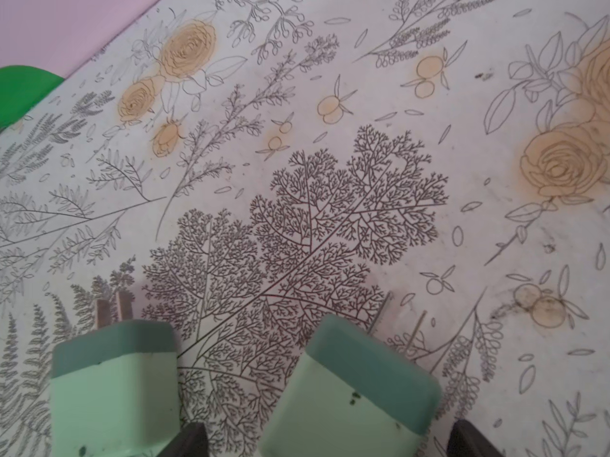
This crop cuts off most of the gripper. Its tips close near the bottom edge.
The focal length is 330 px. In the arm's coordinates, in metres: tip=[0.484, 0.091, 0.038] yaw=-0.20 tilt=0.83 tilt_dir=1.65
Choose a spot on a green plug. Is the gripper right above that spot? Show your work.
Green plug: at (347, 426)
Where the gripper would land: (326, 441)
Error right in the image ≈ 0.006 m
Error up in the image ≈ 0.003 m
Image right, in the arm's axes = (cos(yaw), sin(yaw)) = (cos(-0.20), sin(-0.20)) = (0.980, -0.199)
Image up, in the arm's axes = (-sin(yaw), cos(yaw)) = (0.199, 0.980)
Move = error right * image right + error up * image up = 0.006 * (0.980, -0.199) + 0.003 * (0.199, 0.980) = (0.006, 0.002) m
Target = tip + move = (0.484, 0.091) + (0.006, 0.002) = (0.490, 0.093) m
Length of the move = sqrt(0.006^2 + 0.002^2) = 0.006 m
Lined up (within 0.02 m)? 0.006 < 0.02, so yes
